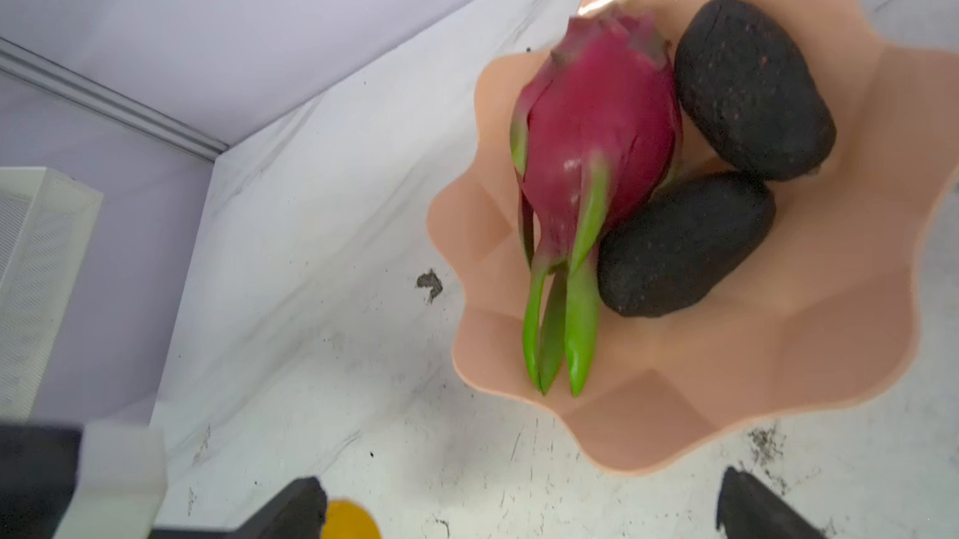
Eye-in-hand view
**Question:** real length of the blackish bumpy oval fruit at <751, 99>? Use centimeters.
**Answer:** That's around 8.9 cm.

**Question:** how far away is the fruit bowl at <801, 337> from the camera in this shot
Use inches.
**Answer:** Around 6.9 in.

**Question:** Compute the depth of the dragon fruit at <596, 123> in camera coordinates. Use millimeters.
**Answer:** Depth: 198 mm.

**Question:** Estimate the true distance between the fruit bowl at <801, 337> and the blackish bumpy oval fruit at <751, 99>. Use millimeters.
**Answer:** 97 mm

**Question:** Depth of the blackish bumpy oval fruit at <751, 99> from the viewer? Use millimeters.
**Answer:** Somewhere near 184 mm.

